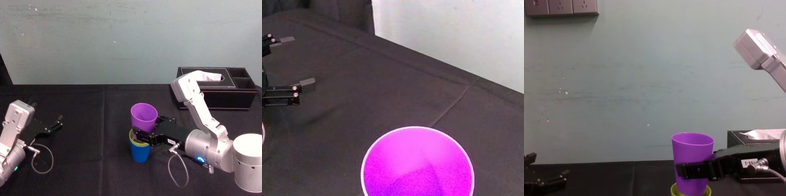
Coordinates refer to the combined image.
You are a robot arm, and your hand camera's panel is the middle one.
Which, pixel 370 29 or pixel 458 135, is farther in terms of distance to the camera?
pixel 370 29

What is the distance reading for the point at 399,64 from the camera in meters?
0.56

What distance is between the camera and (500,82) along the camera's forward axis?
78.8 cm

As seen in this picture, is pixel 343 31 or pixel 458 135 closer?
pixel 458 135

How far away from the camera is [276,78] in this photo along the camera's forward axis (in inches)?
21.16

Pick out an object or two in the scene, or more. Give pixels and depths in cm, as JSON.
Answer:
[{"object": "purple cup", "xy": [419, 185], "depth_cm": 18.4}]

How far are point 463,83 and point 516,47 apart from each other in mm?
298

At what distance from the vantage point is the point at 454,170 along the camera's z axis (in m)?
0.16

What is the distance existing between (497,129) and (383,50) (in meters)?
0.30

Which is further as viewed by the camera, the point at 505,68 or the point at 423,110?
the point at 505,68

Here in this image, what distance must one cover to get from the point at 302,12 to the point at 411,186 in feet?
2.35

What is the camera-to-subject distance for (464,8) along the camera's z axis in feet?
2.49

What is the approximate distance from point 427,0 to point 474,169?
60.7cm

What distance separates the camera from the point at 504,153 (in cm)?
37.3

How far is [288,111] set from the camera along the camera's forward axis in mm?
459

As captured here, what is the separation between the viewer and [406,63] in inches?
21.92

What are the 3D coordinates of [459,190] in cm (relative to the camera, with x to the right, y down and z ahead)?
(4.0, 5.5, 16.0)

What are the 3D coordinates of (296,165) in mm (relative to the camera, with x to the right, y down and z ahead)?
(-132, 93, 372)
